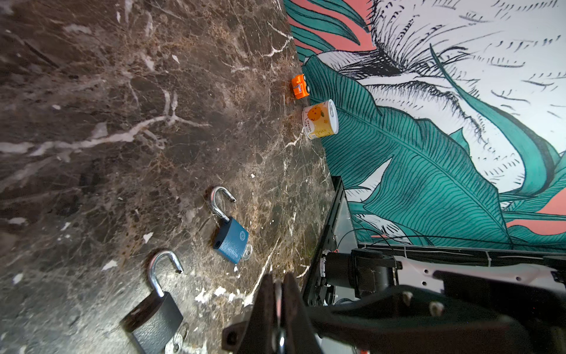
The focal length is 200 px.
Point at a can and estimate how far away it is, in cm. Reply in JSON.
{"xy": [320, 119], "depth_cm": 44.0}
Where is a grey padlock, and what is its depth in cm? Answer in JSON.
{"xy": [156, 319], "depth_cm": 15.2}
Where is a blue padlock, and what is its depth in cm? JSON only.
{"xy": [230, 242], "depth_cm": 21.9}
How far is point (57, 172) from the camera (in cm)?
12.5
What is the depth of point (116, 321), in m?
0.14
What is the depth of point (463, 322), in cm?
7.6
